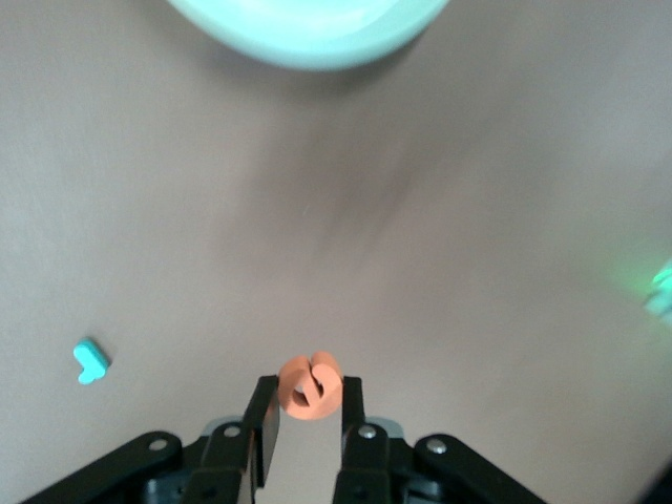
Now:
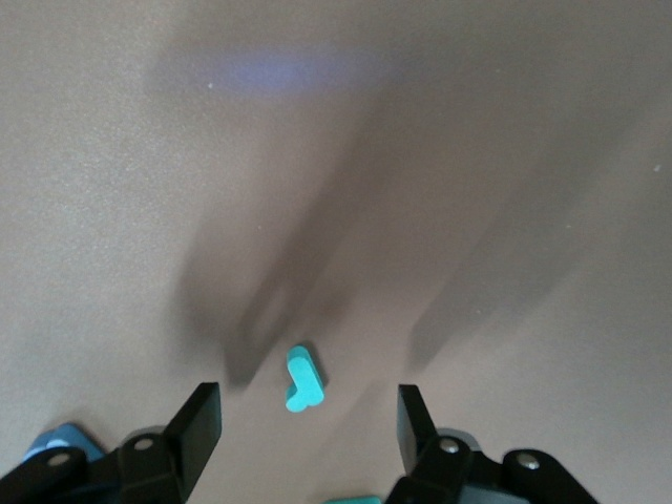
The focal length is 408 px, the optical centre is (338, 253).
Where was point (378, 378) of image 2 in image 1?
[149, 355]
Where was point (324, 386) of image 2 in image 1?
[111, 365]
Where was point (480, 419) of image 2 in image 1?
[234, 377]
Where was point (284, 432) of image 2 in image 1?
[87, 399]
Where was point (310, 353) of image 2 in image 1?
[94, 343]
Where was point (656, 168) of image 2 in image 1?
[306, 207]
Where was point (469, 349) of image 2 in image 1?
[211, 330]
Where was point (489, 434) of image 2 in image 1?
[245, 386]
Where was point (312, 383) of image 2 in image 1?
[94, 363]
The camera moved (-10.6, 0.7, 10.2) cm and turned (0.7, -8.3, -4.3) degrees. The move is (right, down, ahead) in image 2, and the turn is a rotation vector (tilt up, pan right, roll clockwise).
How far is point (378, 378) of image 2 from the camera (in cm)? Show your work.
In image 1: (149, 355)
Lens distortion: small
With the camera's turn undone = (149, 355) rotated by (-0.7, 8.3, 4.3) degrees = (209, 343)
Parallax in x = 209 - 378 = -169 px
Pixels from centre = 209 - 338 = -129 px
Depth = (focal length · move right - pixels from centre · move ahead) / parallax = (408 · (-10.6) - (-129) · 10.2) / (-169) = (-4324.8 - (-1315.8)) / (-169) = -3009 / (-169) = 17.8 cm
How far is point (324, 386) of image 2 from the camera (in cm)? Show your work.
In image 1: (111, 365)
Lens distortion: small
With the camera's turn undone = (111, 365) rotated by (-0.7, 8.3, 4.3) degrees = (175, 349)
Parallax in x = 175 - 324 = -149 px
Pixels from centre = 175 - 338 = -163 px
Depth = (focal length · move right - pixels from centre · move ahead) / parallax = (408 · (-10.6) - (-163) · 10.2) / (-149) = (-4324.8 - (-1662.6)) / (-149) = -2662.2 / (-149) = 17.9 cm
